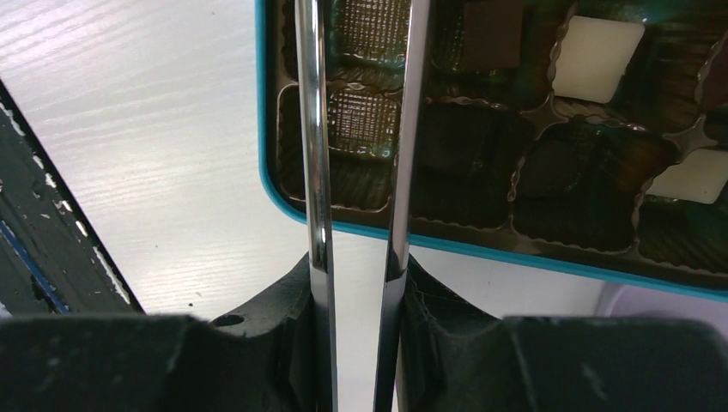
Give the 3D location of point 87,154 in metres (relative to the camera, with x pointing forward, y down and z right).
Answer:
(0.211, -0.031, -0.157)

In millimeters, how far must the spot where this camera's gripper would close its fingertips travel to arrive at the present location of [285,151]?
48

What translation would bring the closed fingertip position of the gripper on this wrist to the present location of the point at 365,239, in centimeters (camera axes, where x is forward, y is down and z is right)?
(5.4, 0.0, 0.3)

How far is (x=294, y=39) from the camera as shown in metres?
0.119

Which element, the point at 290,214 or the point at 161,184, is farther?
the point at 161,184

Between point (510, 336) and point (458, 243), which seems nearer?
point (510, 336)

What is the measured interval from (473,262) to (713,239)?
95 millimetres

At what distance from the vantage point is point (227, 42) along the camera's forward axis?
0.170 m

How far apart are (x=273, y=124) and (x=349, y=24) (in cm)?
5.7

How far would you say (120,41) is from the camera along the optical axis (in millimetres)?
179

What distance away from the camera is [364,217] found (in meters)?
0.136

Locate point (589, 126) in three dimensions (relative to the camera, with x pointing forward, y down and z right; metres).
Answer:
(0.131, -0.029, 0.081)

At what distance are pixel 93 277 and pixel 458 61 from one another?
0.272 metres

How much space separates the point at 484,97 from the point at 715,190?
0.094m

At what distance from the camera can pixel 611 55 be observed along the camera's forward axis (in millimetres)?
129

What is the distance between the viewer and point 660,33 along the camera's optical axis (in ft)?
0.396

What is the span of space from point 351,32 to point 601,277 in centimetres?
13.2

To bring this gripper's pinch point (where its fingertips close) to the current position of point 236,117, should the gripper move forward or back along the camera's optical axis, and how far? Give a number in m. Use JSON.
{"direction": "forward", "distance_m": 0.036}

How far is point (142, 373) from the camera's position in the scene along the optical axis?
0.102 ft

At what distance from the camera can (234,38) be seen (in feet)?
0.554

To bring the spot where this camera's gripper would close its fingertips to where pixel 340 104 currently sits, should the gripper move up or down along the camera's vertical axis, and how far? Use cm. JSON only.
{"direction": "up", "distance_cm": 5.9}

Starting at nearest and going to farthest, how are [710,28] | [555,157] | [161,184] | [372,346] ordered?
1. [710,28]
2. [555,157]
3. [161,184]
4. [372,346]

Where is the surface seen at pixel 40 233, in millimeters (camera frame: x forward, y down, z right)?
(245, 18, -214)

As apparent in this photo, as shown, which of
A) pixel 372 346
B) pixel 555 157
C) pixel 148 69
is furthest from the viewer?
pixel 372 346

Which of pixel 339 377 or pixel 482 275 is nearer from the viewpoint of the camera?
pixel 482 275

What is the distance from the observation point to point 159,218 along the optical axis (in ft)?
0.732

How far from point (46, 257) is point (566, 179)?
0.320m
